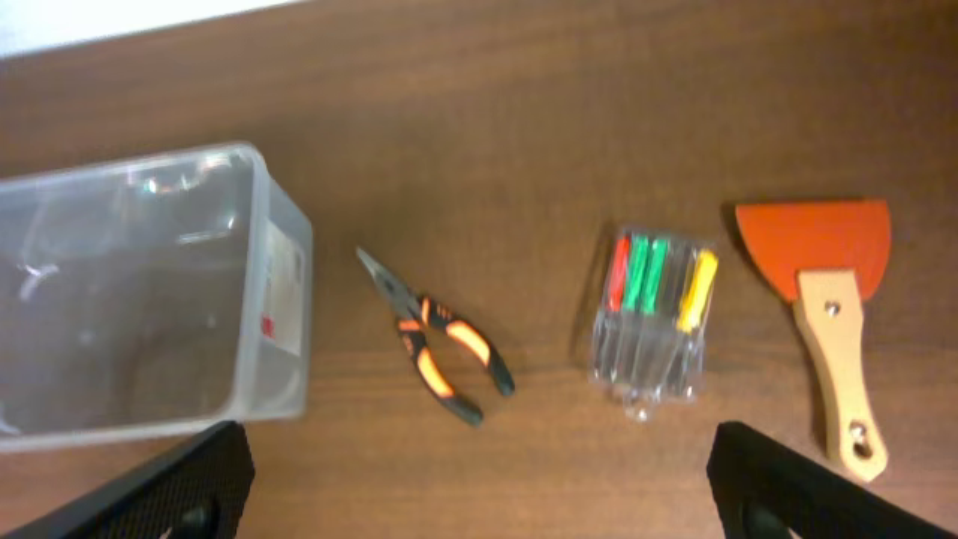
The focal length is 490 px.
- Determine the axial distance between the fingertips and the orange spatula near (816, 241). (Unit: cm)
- Approx. 23.9 centimeters.
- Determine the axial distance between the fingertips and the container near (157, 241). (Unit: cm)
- Approx. 33.1 centimeters.
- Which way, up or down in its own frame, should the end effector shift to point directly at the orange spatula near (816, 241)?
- Down.
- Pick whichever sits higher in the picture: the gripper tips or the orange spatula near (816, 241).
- The orange spatula near (816, 241).
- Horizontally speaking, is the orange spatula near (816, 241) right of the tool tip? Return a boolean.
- True
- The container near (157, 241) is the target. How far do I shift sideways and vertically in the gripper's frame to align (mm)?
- 288 millimeters to the left, 88 millimeters down.
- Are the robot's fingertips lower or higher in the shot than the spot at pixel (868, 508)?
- Higher.
